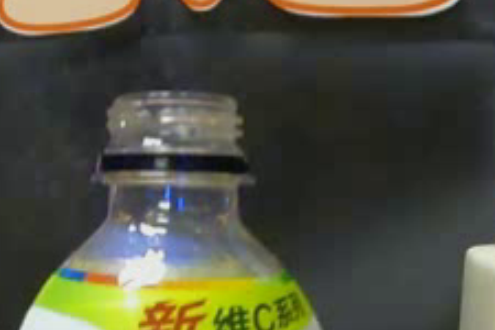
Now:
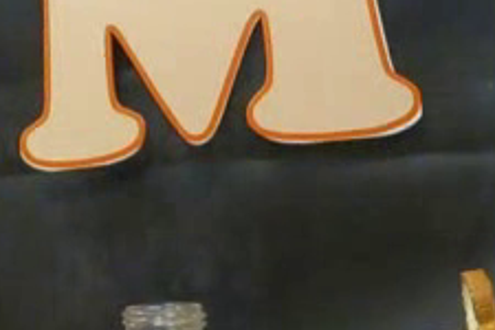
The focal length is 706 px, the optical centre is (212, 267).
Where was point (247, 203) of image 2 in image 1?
[254, 81]
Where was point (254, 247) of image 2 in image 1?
[257, 135]
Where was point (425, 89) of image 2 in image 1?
out of view
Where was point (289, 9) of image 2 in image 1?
out of view
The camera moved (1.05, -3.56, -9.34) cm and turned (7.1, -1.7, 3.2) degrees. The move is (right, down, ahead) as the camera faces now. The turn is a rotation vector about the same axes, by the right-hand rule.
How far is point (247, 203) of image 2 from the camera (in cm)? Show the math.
Same point in image 1: (254, 81)
Lens distortion: too large to triangulate
Depth by eye ≈ 72.1 cm
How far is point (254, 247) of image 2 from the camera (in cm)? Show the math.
Same point in image 1: (257, 135)
Lens distortion: too large to triangulate
Depth by eye ≈ 72.4 cm
